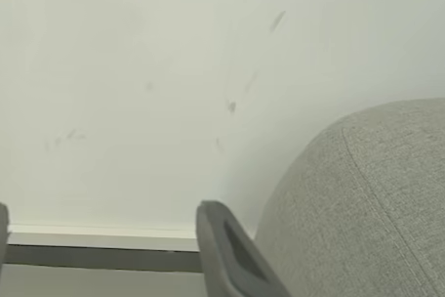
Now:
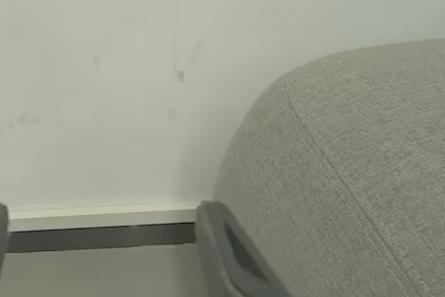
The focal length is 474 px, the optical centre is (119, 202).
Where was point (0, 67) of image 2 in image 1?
[56, 87]
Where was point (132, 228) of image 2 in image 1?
[167, 253]
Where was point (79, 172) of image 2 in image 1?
[121, 194]
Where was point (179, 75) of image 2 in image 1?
[230, 108]
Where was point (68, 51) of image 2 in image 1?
[124, 76]
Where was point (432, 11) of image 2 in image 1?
out of view
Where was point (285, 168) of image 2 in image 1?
[340, 216]
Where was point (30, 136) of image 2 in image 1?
[77, 155]
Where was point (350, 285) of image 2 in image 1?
out of view
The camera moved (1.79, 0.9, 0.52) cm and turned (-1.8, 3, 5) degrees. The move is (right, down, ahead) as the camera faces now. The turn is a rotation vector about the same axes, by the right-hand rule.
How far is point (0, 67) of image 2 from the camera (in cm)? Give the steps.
Match in image 1: (56, 87)
Lens distortion: small
Without the rotation = (56, 87) rotated by (1.8, -3, -5) degrees = (19, 77)
Shift in x = 19 - 0 = 19 px
Pixels from centre = 19 - 119 = -100 px
Depth = (focal length · move right - pixels from centre · move ahead) / shift = (474 · 1.79 - (-100) · 0.52) / 19 = (848.46 - (-52)) / 19 = 900.46 / 19 = 47.4 cm
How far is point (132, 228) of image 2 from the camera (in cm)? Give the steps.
Match in image 1: (167, 253)
Lens distortion: small
Without the rotation = (167, 253) rotated by (1.8, -3, -5) degrees = (146, 235)
Shift in x = 146 - 132 = 14 px
Pixels from centre = 146 - 119 = 27 px
Depth = (focal length · move right - pixels from centre · move ahead) / shift = (474 · 1.79 - 27 · 0.52) / 14 = (848.46 - 14.04) / 14 = 834.42 / 14 = 59.6 cm
